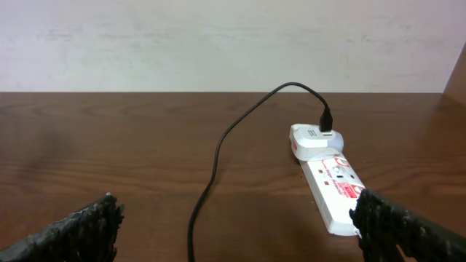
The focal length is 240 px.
Lining my fingers up with the socket near [331, 190] takes a sideways move of 12.4 cm to the right.
The depth of the socket near [331, 190] is 29.0 cm.
